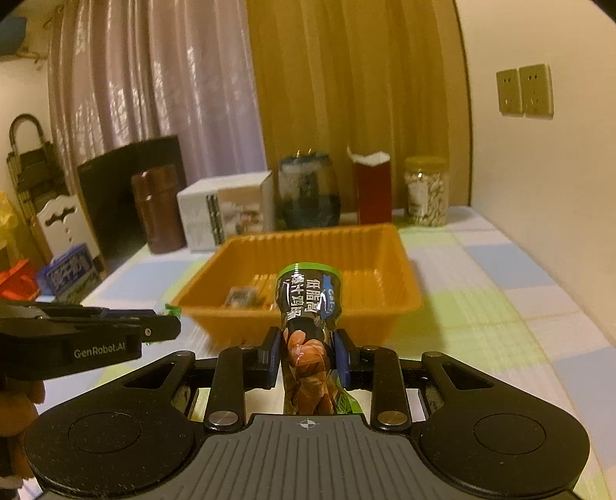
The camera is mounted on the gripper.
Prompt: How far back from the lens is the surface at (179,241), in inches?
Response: 24.6 in

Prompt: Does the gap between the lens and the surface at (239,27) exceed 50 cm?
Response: yep

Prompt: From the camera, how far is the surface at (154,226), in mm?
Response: 585 mm

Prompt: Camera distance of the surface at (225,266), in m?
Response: 0.425 m

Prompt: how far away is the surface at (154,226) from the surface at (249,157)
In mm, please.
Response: 1009 mm

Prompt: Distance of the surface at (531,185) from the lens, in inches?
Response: 15.1 in

